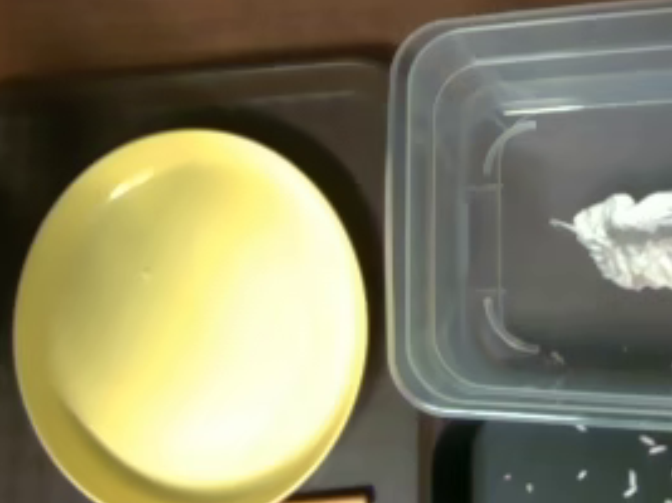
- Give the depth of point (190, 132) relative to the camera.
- Looks like 396 millimeters.
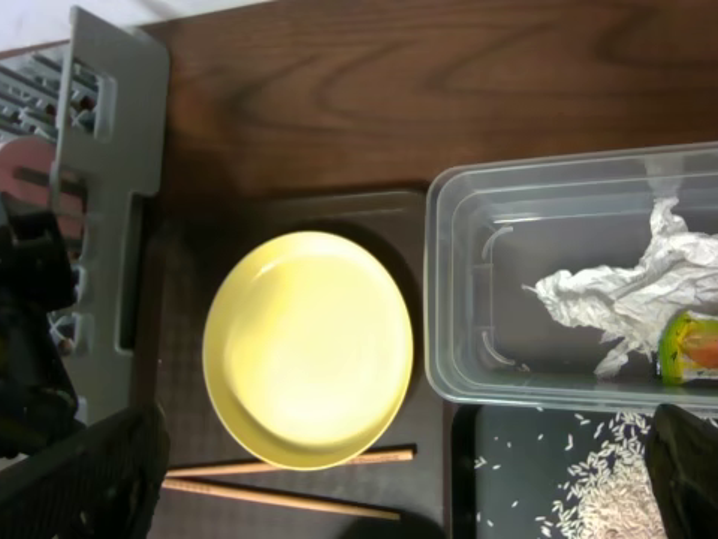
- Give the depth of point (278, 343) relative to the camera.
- Looks like 419 millimeters.
